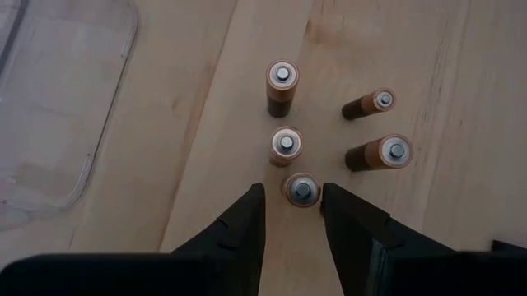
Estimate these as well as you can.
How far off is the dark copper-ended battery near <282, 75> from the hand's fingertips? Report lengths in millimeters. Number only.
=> 50
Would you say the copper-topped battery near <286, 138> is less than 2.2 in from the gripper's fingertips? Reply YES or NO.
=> YES
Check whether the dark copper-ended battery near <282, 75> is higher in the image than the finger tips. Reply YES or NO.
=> YES
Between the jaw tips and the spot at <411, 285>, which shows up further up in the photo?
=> the jaw tips
